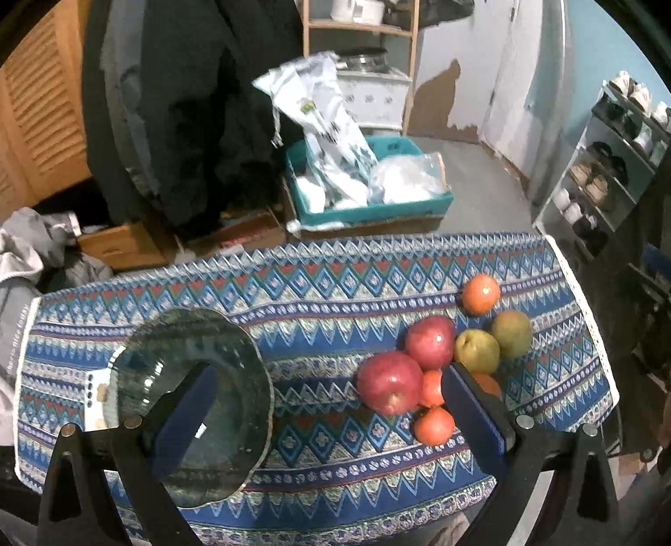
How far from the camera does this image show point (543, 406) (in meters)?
0.28

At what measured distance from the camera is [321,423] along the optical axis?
263 mm

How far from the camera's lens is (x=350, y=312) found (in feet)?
1.19

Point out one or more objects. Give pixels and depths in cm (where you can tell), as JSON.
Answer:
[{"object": "apples", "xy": [390, 382], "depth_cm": 25.5}, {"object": "empty green glass plate", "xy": [242, 354]}]

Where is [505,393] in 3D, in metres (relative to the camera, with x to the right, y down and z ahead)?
(0.245, 0.168, 0.303)

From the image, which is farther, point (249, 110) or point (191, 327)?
point (249, 110)

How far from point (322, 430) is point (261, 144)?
0.54m

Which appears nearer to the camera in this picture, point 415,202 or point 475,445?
point 475,445

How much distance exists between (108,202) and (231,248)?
367 millimetres

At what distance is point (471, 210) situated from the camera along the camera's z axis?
113.4 cm

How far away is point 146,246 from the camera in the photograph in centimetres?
70.8

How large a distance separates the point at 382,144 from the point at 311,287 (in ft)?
1.72

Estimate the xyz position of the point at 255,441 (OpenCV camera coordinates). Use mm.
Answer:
(-80, 169, 226)

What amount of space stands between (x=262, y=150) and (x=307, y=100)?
15.8 centimetres

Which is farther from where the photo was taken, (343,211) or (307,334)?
(343,211)

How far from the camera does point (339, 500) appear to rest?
20.5 cm

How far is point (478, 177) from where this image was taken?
4.321ft

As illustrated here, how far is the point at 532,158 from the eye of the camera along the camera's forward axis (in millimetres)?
1243
